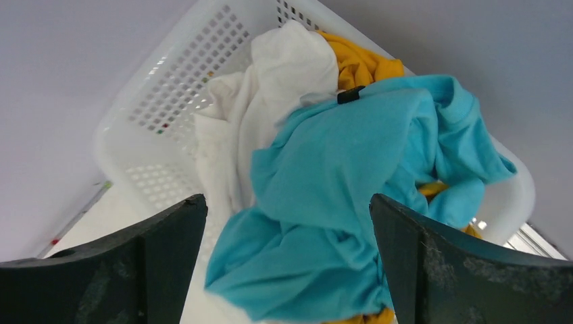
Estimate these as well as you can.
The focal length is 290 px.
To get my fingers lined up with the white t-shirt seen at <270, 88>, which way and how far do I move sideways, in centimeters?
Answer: 1.8 centimeters to the left
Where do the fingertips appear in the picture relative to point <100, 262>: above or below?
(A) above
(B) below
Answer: (A)
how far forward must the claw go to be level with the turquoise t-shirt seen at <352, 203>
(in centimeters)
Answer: 2.9 centimeters
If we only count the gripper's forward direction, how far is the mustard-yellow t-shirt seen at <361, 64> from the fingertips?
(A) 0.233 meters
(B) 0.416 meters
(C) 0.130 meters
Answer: (C)
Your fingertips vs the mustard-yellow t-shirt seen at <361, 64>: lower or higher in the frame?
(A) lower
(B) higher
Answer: (A)
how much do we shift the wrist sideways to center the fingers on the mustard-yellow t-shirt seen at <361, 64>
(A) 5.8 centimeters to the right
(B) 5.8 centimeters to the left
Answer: (A)
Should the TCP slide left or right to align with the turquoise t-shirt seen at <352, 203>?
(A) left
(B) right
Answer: (B)
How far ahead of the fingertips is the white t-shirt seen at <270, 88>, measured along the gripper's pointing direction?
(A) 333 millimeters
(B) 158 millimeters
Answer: (B)
